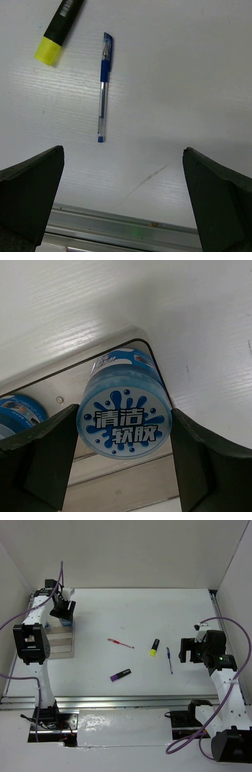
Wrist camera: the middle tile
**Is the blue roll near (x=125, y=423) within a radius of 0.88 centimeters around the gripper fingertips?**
no

